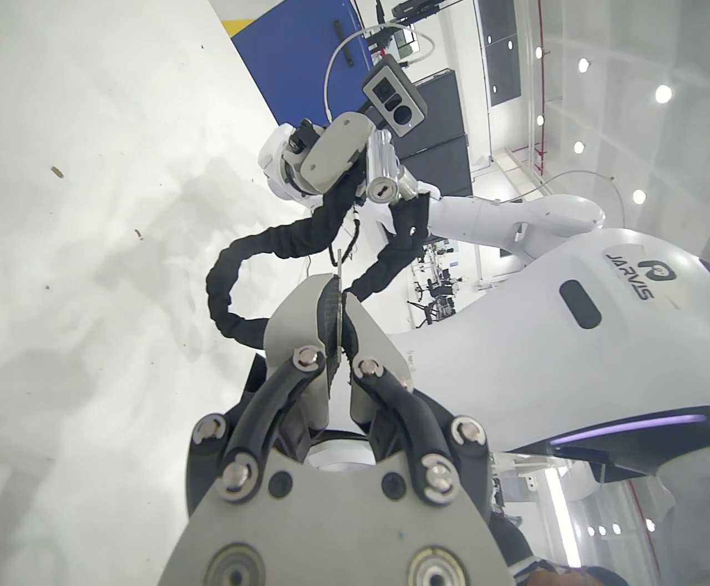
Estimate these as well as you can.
(1) How far is the spot at (250, 39) from the spot at (581, 65)? (in cm) Leave out the unit.
Solution: 544.3
(2) How much depth separates the spot at (369, 547) from the spot at (623, 370)? (in cm) Leave out the unit.
Solution: 19.0
(3) Who's closer to the camera, the spot at (185, 394) or the spot at (581, 65)?
Solution: spot at (185, 394)
(4) Okay, how far behind the spot at (107, 304) does the spot at (442, 278) sit? (in cm) Leave out the unit.
Solution: 583.4
(5) Distance of the spot at (369, 547) relative to the spot at (623, 370)? (in cm) Leave out the unit.
Solution: 33.3
(6) Report the depth value at the spot at (250, 39). (in cm) Leave out the unit.
Solution: 89.6
(7) Distance between the spot at (442, 278) and the spot at (185, 394) please
(in cm) Leave out the unit.
Solution: 633.7
